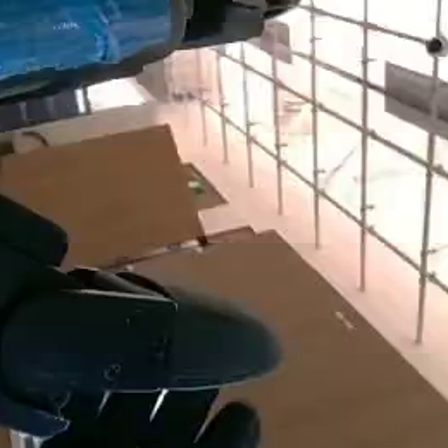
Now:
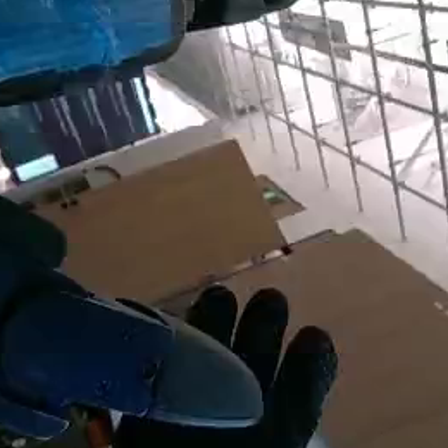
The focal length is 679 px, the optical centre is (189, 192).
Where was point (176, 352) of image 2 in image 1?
on the gripper
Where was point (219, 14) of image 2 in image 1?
on the gripper
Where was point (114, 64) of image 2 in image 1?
on the gripper
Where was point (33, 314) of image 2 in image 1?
on the gripper
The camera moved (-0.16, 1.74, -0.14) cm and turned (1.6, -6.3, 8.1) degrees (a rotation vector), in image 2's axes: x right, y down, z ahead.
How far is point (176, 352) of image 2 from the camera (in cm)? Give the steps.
Match in image 1: it moves with the camera, so can't triangulate
Estimated depth ≈ 8.6 cm
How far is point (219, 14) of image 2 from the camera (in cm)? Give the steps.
Match in image 1: it moves with the camera, so can't triangulate
Estimated depth ≈ 9.9 cm
